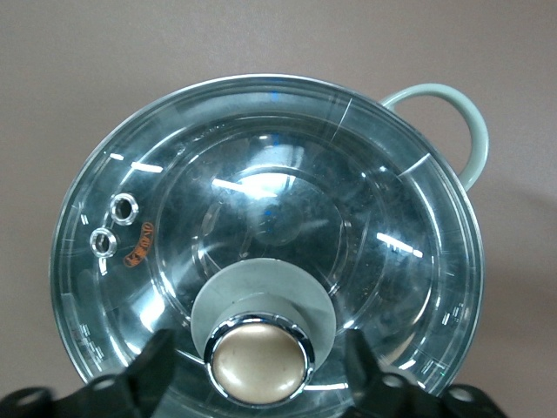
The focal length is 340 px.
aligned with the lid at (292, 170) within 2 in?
No.
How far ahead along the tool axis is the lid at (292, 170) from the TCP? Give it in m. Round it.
The forward distance from the fingertips along the approach axis to the lid at (292, 170) is 0.01 m.
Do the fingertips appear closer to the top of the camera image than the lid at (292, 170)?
No.
